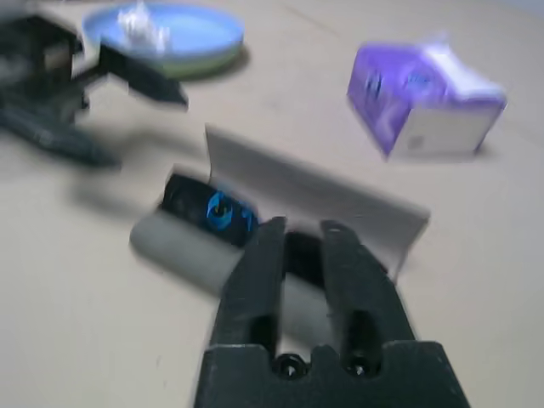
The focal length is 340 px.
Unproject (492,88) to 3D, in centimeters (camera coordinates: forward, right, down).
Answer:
(28.9, 19.5, -9.9)

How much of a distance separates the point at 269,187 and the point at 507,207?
0.673 ft

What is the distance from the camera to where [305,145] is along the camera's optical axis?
31.5cm

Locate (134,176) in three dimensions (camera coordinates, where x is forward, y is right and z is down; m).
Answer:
(0.262, -0.105, -0.020)

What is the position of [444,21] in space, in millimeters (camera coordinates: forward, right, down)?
(684, 363, -373)

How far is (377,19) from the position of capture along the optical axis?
2.136ft

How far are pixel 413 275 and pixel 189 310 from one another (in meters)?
0.144

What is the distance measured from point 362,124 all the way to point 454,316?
0.706 feet

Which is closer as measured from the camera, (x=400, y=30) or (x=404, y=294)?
(x=404, y=294)

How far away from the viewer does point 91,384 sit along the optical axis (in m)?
0.155

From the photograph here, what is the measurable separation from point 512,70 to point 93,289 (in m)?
0.635

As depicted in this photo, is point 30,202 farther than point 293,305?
Yes

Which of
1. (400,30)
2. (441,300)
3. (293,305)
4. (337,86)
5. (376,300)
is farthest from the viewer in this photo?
(400,30)

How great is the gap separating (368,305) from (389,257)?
0.507ft

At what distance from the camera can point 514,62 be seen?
0.545 m

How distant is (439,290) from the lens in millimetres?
214

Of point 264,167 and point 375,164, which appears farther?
point 375,164

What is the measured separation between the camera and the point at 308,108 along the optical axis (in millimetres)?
368

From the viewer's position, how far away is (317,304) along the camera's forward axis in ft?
0.556

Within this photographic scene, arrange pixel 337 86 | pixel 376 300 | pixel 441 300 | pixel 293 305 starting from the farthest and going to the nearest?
pixel 337 86
pixel 441 300
pixel 293 305
pixel 376 300

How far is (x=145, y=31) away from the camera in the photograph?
350mm

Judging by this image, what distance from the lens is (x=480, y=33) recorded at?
647 millimetres

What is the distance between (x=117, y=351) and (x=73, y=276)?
0.186 feet
